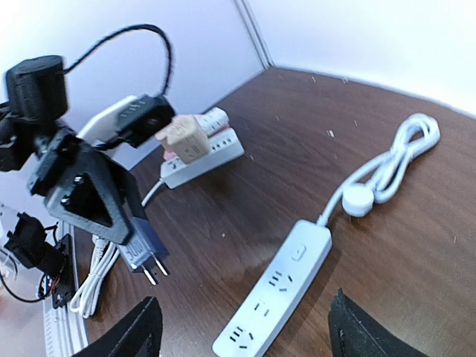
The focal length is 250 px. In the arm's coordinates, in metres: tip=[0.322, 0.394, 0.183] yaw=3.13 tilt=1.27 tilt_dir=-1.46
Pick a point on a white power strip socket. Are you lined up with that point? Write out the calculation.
White power strip socket: pixel (251, 330)
Going straight down, the gripper lands at: (312, 352)
Offset right in the picture ≈ -0.051 m
Offset up in the picture ≈ 0.026 m
Picture right, in the arm's axes = (cos(yaw), sin(yaw)) = (cos(3.13), sin(3.13)) = (-1.000, 0.012)
Picture up, in the arm's axes = (-sin(yaw), cos(yaw)) = (-0.012, -1.000)
Move = offset right × picture right + offset up × picture up = -0.051 × (-1.000, 0.012) + 0.026 × (-0.012, -1.000) = (0.051, -0.027) m
New position = tip + move = (0.322, 0.394) + (0.051, -0.027) = (0.373, 0.367) m
Length of the move = √(0.051² + (-0.027)²) = 0.058 m
Lined up (within 0.02 m)? 0.058 ≥ 0.02, so no
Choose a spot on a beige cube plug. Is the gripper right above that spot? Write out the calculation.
Beige cube plug: pixel (187, 139)
Going straight down, the gripper lands at: (312, 352)
Offset right in the picture ≈ -0.131 m
Offset up in the picture ≈ 0.311 m
Picture right, in the arm's axes = (cos(yaw), sin(yaw)) = (cos(3.13), sin(3.13)) = (-1.000, 0.012)
Picture up, in the arm's axes = (-sin(yaw), cos(yaw)) = (-0.012, -1.000)
Move = offset right × picture right + offset up × picture up = -0.131 × (-1.000, 0.012) + 0.311 × (-0.012, -1.000) = (0.127, -0.313) m
New position = tip + move = (0.322, 0.394) + (0.127, -0.313) = (0.449, 0.081) m
Length of the move = √(0.127² + (-0.313)²) = 0.338 m
Lined up (within 0.02 m)? 0.338 ≥ 0.02, so no
